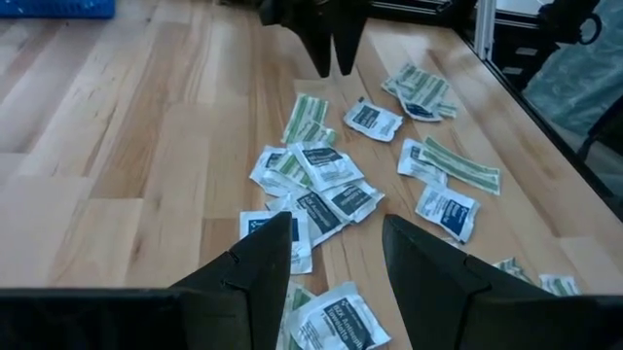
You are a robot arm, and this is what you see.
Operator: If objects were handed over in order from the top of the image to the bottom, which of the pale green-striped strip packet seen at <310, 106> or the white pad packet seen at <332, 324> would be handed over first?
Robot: the pale green-striped strip packet
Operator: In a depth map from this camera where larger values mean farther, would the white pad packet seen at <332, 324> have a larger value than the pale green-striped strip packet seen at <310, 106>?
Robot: no
